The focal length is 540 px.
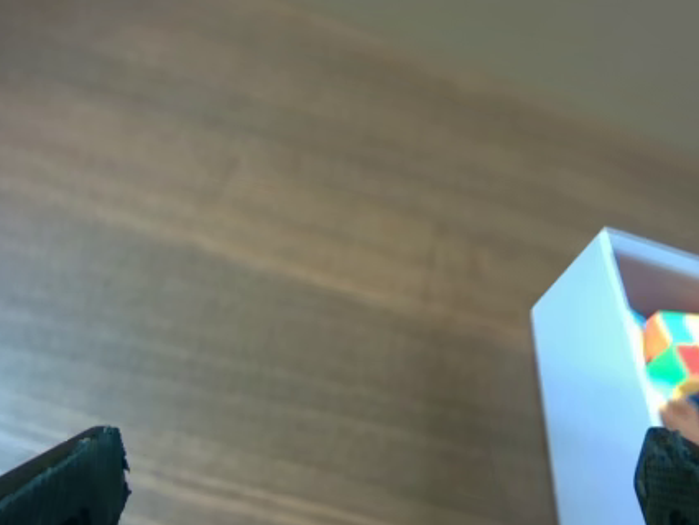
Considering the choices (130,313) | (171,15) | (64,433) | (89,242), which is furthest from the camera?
(171,15)

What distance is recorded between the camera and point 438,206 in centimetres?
44.7

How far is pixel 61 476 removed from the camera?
7.9 cm

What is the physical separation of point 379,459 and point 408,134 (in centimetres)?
31.5

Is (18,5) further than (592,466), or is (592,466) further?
(18,5)

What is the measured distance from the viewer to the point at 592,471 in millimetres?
282

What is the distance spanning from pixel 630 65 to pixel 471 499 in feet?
1.75

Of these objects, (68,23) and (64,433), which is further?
(68,23)

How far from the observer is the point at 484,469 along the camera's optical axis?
1.001 ft

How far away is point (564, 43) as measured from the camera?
0.59 metres

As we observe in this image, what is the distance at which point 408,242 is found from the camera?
1.342 ft

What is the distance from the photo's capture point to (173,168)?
39.5cm

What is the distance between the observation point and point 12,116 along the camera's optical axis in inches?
15.25

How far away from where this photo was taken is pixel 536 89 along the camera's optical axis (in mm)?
634

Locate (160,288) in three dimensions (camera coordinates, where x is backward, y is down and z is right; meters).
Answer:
(-0.328, 0.016, -0.113)

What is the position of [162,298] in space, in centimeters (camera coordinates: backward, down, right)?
(-32.4, 2.1, -11.1)

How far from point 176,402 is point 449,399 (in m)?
0.16

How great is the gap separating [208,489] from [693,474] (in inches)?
9.29

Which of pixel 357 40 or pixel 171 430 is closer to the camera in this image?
pixel 171 430

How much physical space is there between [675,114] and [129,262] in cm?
63.0

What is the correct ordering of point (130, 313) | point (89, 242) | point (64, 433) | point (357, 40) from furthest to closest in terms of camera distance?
point (357, 40), point (89, 242), point (130, 313), point (64, 433)

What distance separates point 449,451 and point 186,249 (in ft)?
0.68

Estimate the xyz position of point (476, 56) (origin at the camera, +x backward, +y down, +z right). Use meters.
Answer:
(-0.618, -0.242, 0.149)
